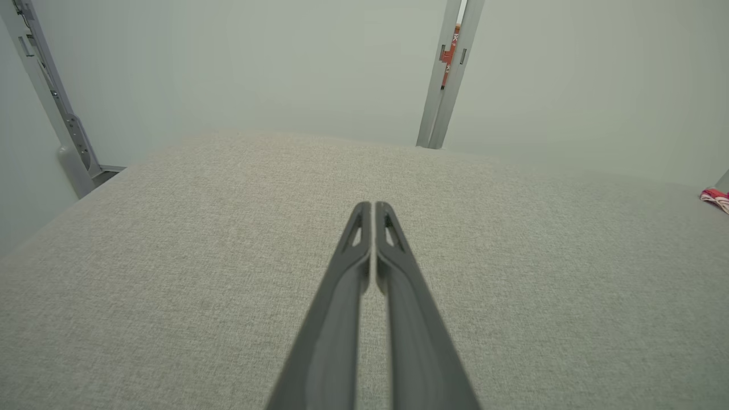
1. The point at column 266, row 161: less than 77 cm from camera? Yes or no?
yes
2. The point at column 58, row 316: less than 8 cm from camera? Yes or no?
no
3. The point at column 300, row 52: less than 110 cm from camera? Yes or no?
yes
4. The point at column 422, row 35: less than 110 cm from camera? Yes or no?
yes
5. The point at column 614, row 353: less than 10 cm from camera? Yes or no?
no
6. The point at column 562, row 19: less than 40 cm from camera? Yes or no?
no
